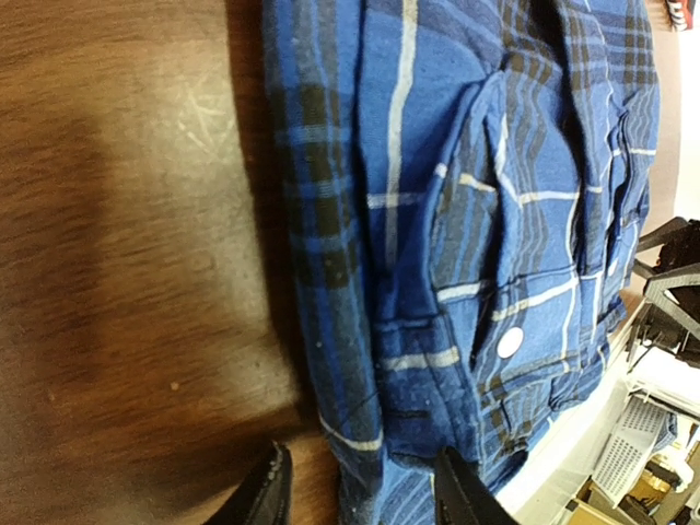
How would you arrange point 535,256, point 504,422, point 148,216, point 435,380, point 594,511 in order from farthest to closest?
1. point 594,511
2. point 504,422
3. point 535,256
4. point 435,380
5. point 148,216

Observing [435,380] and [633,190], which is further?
[633,190]

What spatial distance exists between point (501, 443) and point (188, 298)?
14.7cm

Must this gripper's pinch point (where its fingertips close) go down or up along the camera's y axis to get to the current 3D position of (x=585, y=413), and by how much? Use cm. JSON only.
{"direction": "down", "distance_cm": 10.4}

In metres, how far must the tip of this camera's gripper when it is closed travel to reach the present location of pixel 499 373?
0.066

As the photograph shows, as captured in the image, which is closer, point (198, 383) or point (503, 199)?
point (198, 383)

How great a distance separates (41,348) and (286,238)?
0.058 metres

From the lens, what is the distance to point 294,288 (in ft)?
0.276

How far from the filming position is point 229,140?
66 millimetres

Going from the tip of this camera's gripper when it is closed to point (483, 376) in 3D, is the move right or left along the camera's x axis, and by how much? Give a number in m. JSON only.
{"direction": "right", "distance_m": 0.044}

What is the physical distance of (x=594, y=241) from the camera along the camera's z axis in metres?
0.146

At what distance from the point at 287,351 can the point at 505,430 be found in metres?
0.116

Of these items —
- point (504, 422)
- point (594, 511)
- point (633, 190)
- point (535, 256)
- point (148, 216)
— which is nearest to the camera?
point (148, 216)

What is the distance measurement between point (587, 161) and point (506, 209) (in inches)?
2.26

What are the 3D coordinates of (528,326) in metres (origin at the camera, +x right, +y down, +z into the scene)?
(0.064, 0.020, 0.129)

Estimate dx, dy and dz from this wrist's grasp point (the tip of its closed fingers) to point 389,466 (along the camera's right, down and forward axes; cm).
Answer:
(0.8, 0.6, 0.9)

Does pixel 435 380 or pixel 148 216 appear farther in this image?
pixel 435 380

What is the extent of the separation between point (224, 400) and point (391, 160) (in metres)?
0.067

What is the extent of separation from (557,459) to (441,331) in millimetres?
363

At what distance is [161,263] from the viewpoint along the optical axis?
64 millimetres

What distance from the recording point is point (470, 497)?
65 millimetres

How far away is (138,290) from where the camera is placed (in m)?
0.063

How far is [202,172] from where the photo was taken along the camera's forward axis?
0.212 feet

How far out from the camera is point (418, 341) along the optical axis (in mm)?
84

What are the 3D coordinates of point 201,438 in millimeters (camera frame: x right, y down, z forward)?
(-39, 40, 79)

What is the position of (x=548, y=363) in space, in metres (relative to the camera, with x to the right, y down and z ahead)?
(0.088, 0.042, 0.153)

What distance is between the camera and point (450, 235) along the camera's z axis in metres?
0.092
